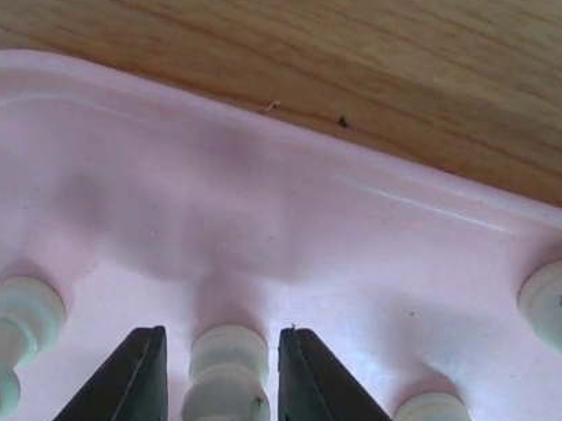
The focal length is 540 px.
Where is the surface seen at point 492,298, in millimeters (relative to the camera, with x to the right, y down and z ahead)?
(42, 17, 114)

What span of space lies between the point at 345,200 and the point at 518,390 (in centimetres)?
5.9

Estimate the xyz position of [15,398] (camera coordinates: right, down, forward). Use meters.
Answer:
(-0.045, 0.032, 0.089)

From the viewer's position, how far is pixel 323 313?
0.114 meters

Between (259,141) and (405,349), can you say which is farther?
(405,349)

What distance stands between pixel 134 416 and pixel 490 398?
8.6 cm

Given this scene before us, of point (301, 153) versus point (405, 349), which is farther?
point (405, 349)

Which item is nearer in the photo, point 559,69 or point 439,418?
point 559,69

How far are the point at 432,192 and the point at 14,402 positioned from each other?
0.082 metres

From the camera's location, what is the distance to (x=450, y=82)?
0.324ft

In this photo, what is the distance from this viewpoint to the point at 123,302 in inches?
4.34

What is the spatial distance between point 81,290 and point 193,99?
50 mm

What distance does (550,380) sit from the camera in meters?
0.123

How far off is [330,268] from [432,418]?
0.040 meters

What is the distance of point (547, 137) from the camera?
0.341 ft

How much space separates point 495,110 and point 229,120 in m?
0.050

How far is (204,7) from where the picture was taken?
0.091 m

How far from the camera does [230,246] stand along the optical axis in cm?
10.6

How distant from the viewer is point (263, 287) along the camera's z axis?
0.363 feet

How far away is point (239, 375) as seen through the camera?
10.2 cm

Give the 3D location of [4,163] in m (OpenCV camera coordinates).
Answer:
(-0.053, -0.009, 0.097)
